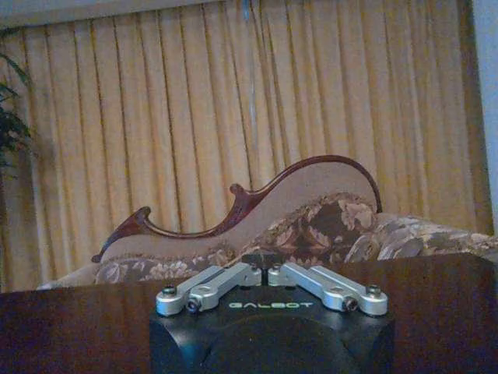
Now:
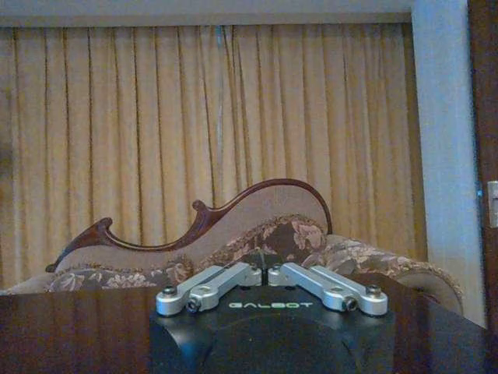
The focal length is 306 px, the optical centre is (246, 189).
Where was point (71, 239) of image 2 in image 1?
[112, 230]
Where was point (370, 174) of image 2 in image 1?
[420, 146]
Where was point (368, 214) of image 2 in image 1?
[419, 189]
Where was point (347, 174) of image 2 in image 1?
[394, 147]
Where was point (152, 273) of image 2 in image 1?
[194, 260]
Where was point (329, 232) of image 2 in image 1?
[379, 210]
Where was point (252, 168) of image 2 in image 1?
[289, 147]
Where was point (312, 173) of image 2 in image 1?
[355, 148]
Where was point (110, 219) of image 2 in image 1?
[148, 208]
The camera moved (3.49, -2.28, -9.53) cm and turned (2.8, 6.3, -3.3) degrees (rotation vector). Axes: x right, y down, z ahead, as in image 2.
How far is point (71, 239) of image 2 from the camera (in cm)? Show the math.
Match in image 1: (112, 230)
Lens distortion: small
Corrected for the turn = (112, 230) rotated by (-2.8, -6.3, 3.3) degrees = (66, 239)
Parallax in x = 66 − 71 = -5 px, too small to triangulate
Depth ≈ 231.2 cm
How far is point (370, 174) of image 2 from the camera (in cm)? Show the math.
Match in image 1: (420, 146)
Lens distortion: small
Corrected for the turn = (420, 146) rotated by (-2.8, -6.3, 3.3) degrees = (379, 172)
Parallax in x = 379 − 370 = 9 px, too small to triangulate
Depth ≈ 246.0 cm
